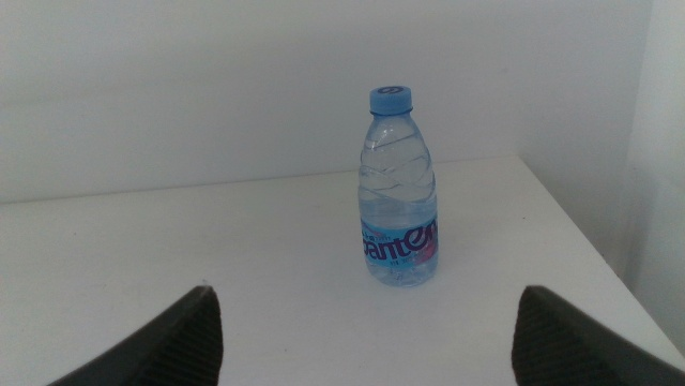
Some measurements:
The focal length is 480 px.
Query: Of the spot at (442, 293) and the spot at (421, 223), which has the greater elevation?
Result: The spot at (421, 223).
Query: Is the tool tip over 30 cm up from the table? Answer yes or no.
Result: No.
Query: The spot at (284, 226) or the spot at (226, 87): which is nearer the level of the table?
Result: The spot at (284, 226).
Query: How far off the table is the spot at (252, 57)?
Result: About 15.9 cm.
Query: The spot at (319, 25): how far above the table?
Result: About 18.8 cm.
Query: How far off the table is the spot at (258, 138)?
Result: About 5.6 cm.
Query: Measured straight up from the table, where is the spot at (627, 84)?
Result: About 8.6 cm.
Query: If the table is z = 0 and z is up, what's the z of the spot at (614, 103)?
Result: About 6.3 cm.
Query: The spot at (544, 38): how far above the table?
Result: About 14.9 cm.
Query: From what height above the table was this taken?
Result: About 26.0 cm.
